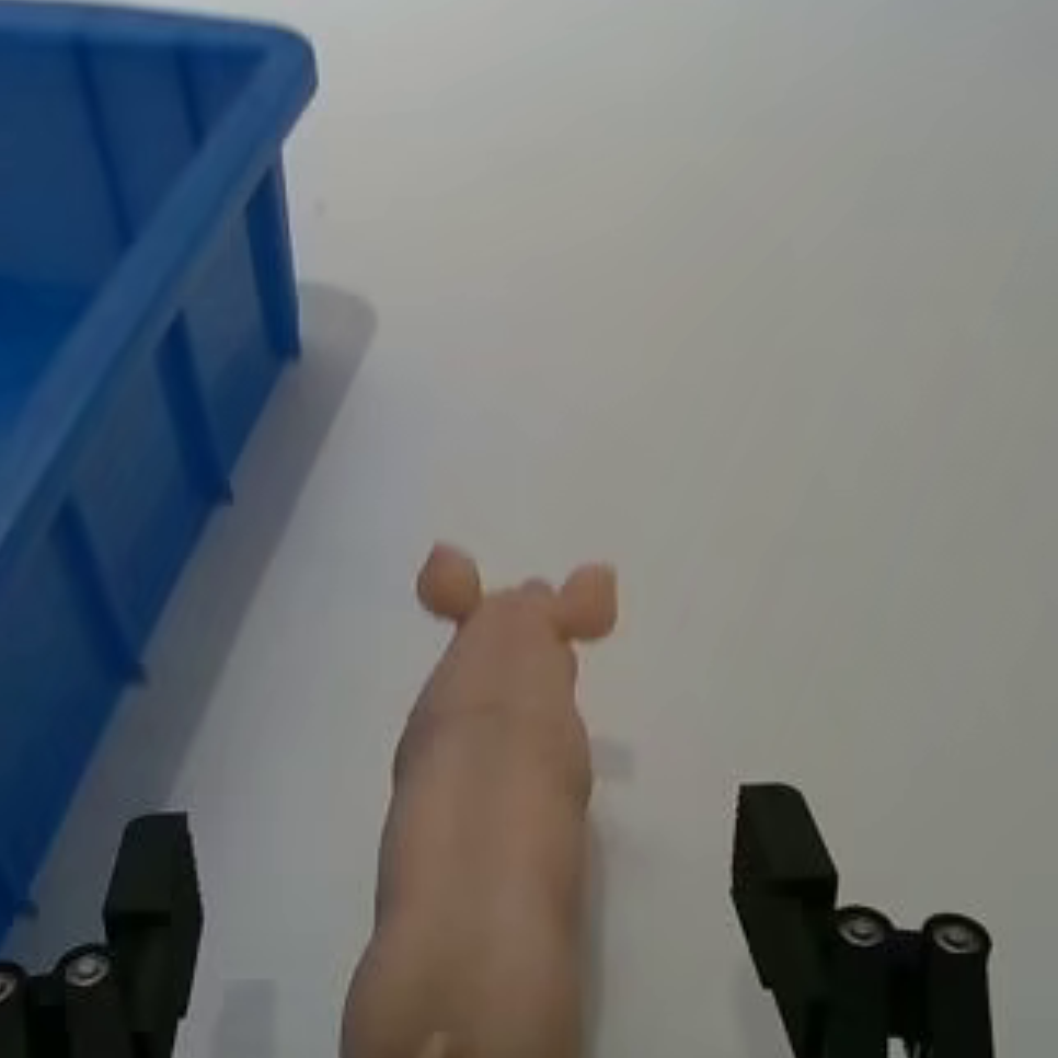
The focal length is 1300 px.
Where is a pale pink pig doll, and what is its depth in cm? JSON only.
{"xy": [474, 980], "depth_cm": 15.4}
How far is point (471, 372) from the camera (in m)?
0.302
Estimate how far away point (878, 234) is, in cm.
32.9
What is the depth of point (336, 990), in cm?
20.4
